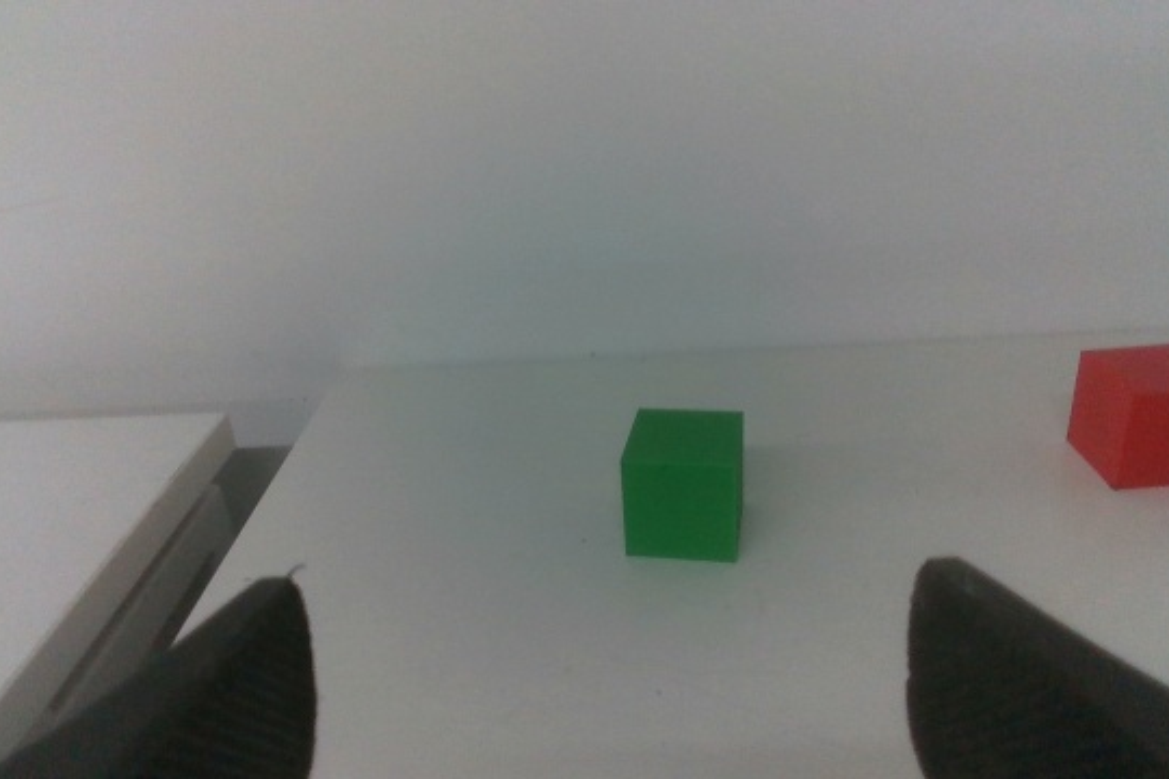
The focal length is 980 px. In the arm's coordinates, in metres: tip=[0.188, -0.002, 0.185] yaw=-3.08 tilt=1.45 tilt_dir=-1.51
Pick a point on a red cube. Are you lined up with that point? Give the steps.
Red cube: pixel (1157, 418)
Spot straight below the gripper: below the picture
Gap right in the picture ~ 0.262 m
Gap up in the picture ~ 0.305 m
Picture right, in the arm's axes = (cos(yaw), sin(yaw)) = (cos(-3.08), sin(-3.08)) = (-0.998, -0.062)
Picture up, in the arm's axes = (-sin(yaw), cos(yaw)) = (0.062, -0.998)
Move = gap right * picture right + gap up * picture up = 0.262 * (-0.998, -0.062) + 0.305 * (0.062, -0.998) = (-0.243, -0.321) m
Goal = tip + move = (0.188, -0.002) + (-0.243, -0.321) = (-0.055, -0.323) m
Distance to move = sqrt((-0.243)**2 + (-0.321)**2) = 0.403 m
Lined up (within 0.02 m)? 0.403 >= 0.02, so no
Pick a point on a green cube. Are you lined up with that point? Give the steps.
Green cube: pixel (685, 481)
Spot straight below the gripper: below the picture
Gap right in the picture ~ 0.041 m
Gap up in the picture ~ 0.270 m
Picture right, in the arm's axes = (cos(yaw), sin(yaw)) = (cos(-3.08), sin(-3.08)) = (-0.998, -0.062)
Picture up, in the arm's axes = (-sin(yaw), cos(yaw)) = (0.062, -0.998)
Move = gap right * picture right + gap up * picture up = 0.041 * (-0.998, -0.062) + 0.270 * (0.062, -0.998) = (-0.024, -0.272) m
Goal = tip + move = (0.188, -0.002) + (-0.024, -0.272) = (0.164, -0.274) m
Distance to move = sqrt((-0.024)**2 + (-0.272)**2) = 0.273 m
Lined up (within 0.02 m)? 0.273 >= 0.02, so no
